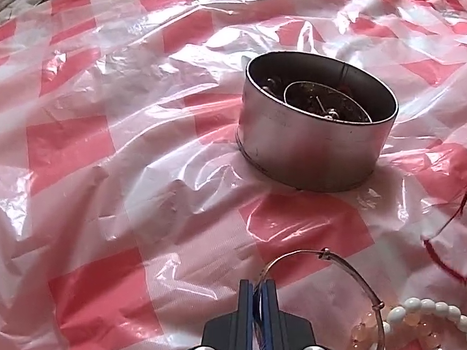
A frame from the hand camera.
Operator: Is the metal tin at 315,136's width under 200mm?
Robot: Yes.
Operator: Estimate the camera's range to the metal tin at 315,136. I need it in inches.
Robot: Approx. 6.5in.
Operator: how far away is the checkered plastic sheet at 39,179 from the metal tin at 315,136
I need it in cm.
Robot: Approx. 15.5cm.
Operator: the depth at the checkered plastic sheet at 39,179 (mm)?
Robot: Approx. 160mm.
